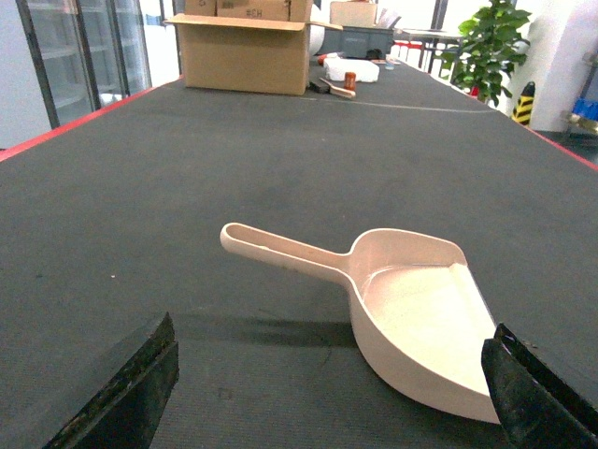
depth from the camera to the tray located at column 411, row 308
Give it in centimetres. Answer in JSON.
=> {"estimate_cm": 40.6}
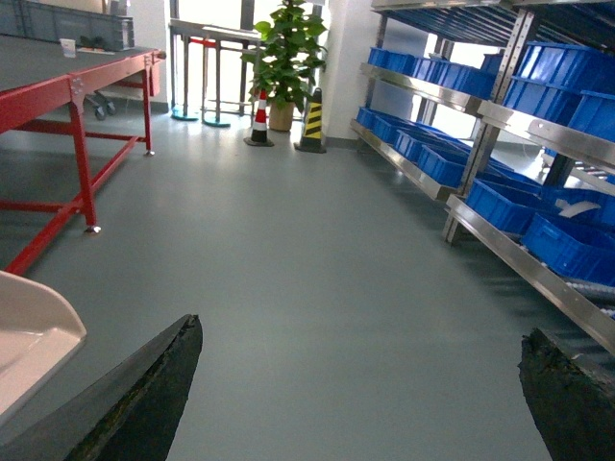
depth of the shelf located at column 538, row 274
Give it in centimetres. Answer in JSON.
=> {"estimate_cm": 167.9}
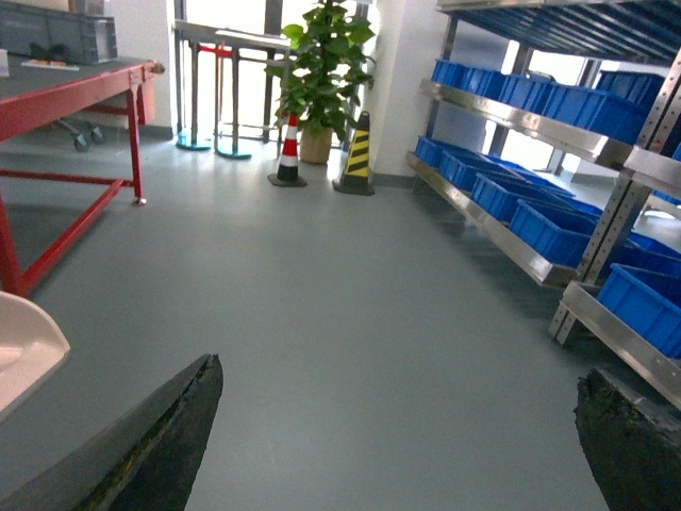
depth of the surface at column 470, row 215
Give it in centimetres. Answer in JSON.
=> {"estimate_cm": 249.8}
